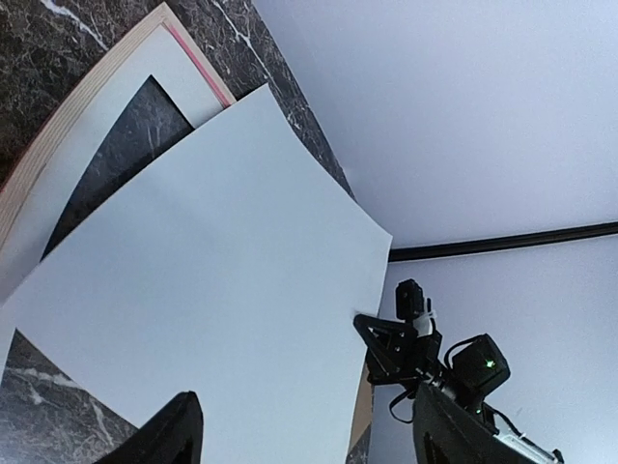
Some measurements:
(1) Let me check the distance from the spot at pixel [46, 79] to the spot at pixel [19, 165]. In centimeters, please. Roughly is fine. Leave out the unit.
Solution: 6
(2) How far does the spot at pixel [108, 203] lie from the point of view of this shot (centimeters)? Roughly is fine. Leave out the unit.
Solution: 18
(3) need distance the spot at pixel [477, 54] to the spot at pixel [194, 357]
In centimeters, please. Roughly is fine. Leave out the unit.
Solution: 60
(4) Which one is less deep in the scene, the spot at pixel [194, 357] or the spot at pixel [477, 54]?
Solution: spot at pixel [194, 357]
(5) What's the camera's distance to the spot at pixel [19, 165] (centimeters)? Roughly is fine. Leave out the unit.
Solution: 14
(6) Check which of the spot at pixel [265, 260] and the spot at pixel [46, 79] is farther from the camera.
Solution: spot at pixel [265, 260]
(7) Where along the depth axis is the spot at pixel [321, 380], counting from the camera (centimeters)? Roughly is fine. Leave out the unit.
Solution: 30
(8) What's the spatial distance between the spot at pixel [108, 203] and the spot at pixel [265, 260] (centimeters)? Roughly is fine. Leave out the unit.
Solution: 15
